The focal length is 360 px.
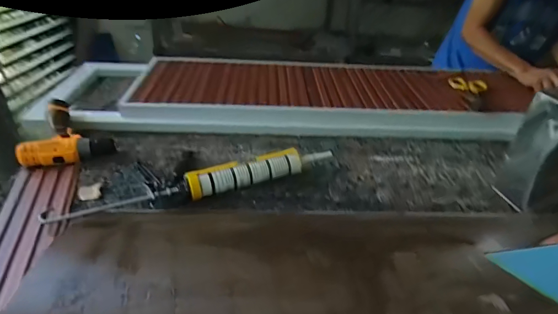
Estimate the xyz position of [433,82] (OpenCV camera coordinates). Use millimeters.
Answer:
(514, -246, 1196)

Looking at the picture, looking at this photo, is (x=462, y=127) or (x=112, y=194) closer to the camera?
(x=112, y=194)

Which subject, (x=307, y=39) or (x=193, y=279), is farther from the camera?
(x=307, y=39)

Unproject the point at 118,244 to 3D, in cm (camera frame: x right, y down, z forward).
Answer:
(-24.0, 13.1, 53.8)

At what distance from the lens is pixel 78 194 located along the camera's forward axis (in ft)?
2.36

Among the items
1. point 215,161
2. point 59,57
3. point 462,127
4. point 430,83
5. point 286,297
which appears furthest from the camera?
point 59,57

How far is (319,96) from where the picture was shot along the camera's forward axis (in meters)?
1.04

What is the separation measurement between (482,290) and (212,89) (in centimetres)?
82.5

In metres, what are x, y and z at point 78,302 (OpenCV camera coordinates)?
(-0.250, 0.182, 0.449)

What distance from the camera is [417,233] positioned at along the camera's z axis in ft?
1.95

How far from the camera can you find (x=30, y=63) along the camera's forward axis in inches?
86.59

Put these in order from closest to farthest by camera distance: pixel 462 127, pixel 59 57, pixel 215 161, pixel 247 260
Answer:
pixel 247 260 → pixel 215 161 → pixel 462 127 → pixel 59 57

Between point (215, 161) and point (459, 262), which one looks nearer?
point (459, 262)

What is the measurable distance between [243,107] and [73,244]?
20.92 inches

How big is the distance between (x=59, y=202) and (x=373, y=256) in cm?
58.9

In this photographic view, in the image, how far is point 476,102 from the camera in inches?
41.77

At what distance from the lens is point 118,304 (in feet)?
1.47

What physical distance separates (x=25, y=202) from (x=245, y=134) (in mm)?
496

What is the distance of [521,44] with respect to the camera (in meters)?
1.28

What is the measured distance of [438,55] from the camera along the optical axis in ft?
5.51

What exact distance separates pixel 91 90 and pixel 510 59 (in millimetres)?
1435

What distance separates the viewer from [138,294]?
1.510 ft

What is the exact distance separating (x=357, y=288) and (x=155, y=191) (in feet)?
1.36
